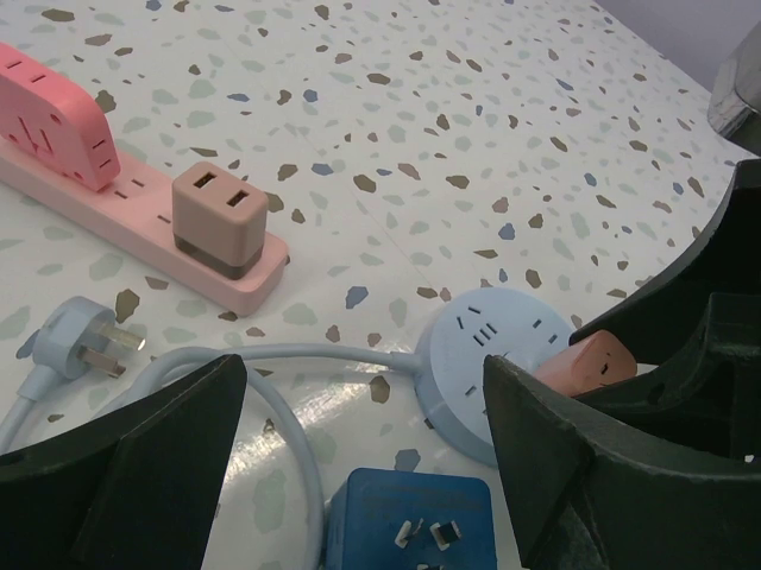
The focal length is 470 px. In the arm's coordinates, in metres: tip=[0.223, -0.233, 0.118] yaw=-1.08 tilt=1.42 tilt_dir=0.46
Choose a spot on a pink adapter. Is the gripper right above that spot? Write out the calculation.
Pink adapter: at (62, 159)
Spot straight below the gripper: (323, 449)
Error right in the picture ≈ -0.148 m
Error up in the picture ≈ 0.123 m
Picture right, in the arm's axes = (cos(yaw), sin(yaw)) = (cos(-1.08), sin(-1.08)) = (0.471, -0.882)
Picture up, in the arm's axes = (-sin(yaw), cos(yaw)) = (0.882, 0.471)
Move = error right × picture right + error up × picture up = -0.148 × (0.471, -0.882) + 0.123 × (0.882, 0.471) = (0.039, 0.188) m
New position = tip + move = (0.223, -0.233) + (0.039, 0.188) = (0.262, -0.045) m
Length of the move = √(0.039² + 0.188²) = 0.192 m
Lined up (within 0.02 m)? 0.192 ≥ 0.02, so no
